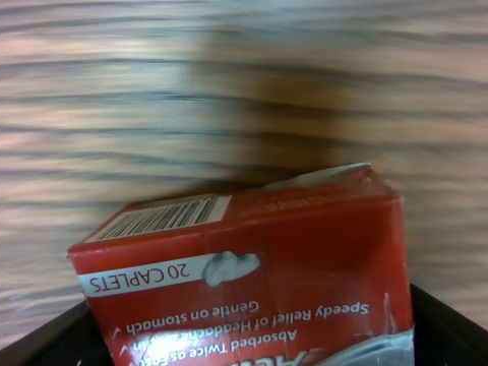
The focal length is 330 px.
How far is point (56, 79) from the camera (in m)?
0.086
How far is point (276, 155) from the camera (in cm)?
9.3
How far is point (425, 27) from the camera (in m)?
0.083
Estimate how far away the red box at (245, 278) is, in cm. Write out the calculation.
True size: about 6.6 cm
Endpoints: (86, 295), (404, 262)
Size in the image = sqrt((404 - 86)^2 + (295 - 262)^2) = 320 px
Depth = focal length * true size / size in the image = 330 * 6.6 / 320 = 6.8 cm
